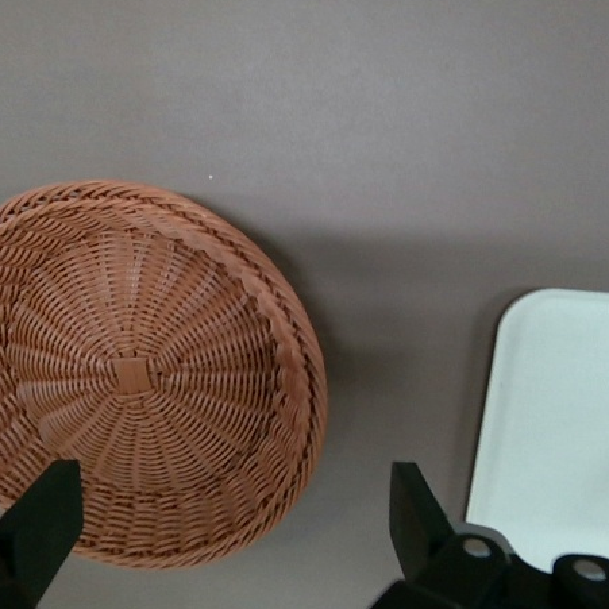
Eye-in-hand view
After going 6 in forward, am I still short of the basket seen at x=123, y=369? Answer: yes
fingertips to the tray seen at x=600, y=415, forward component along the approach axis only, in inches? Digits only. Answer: 8.2
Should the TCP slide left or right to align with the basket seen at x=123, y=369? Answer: left
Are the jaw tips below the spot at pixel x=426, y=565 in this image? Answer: no
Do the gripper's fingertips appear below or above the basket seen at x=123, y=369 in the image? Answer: below
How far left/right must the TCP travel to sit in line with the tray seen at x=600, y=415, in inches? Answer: right by 9.8
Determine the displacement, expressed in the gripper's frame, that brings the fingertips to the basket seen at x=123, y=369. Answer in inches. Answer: left by 4.1, down by 1.6, forward by 9.2
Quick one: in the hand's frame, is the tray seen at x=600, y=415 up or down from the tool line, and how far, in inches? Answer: down by 2.7
